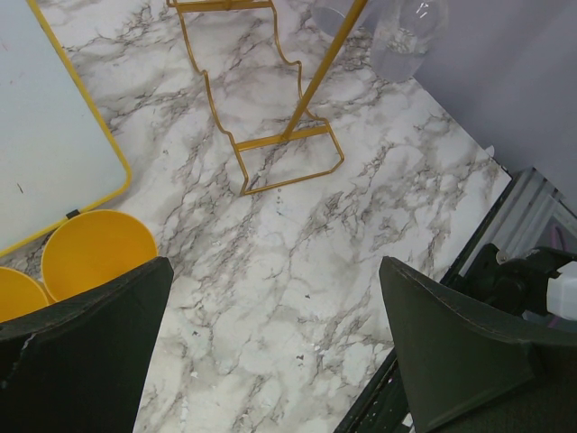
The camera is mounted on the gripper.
Q: From the camera, how far is point (248, 73), in mm? Answer in a sentence.
A: The z-distance from the camera to point (248, 73) is 565 millimetres.
Q: What is the distance between the camera and point (123, 349), in mm? Answer in a sentence.
A: Point (123, 349) appears at a camera distance of 107 millimetres.
Q: Let me check the distance from point (290, 371) to point (123, 349). Report lengths in mm. Answer in a sentence.
A: The 3D distance between point (290, 371) and point (123, 349) comes to 377 millimetres.
Q: From this vantage point, how far off is point (290, 371), in mm? Answer in a sentence.
A: Point (290, 371) appears at a camera distance of 449 millimetres.
Q: Camera-to-point (84, 69) range, in mm? Answer in a sentence.
A: The estimated depth of point (84, 69) from the camera is 488 millimetres.
Q: Tell me which of point (74, 79) and point (302, 215) is more distant from the lens. Answer in a sentence.
A: Seen from the camera, of point (74, 79) and point (302, 215) the further one is point (302, 215).
Q: How far is point (358, 247) from where the picture was taken, in mm? Answer in a sentence.
A: Point (358, 247) has a depth from the camera of 529 millimetres.
Q: What is the Euclidean distance between point (84, 69) and point (74, 79), in mm? Answer in a sentence.
A: distance from point (84, 69) to point (74, 79) is roughly 172 millimetres
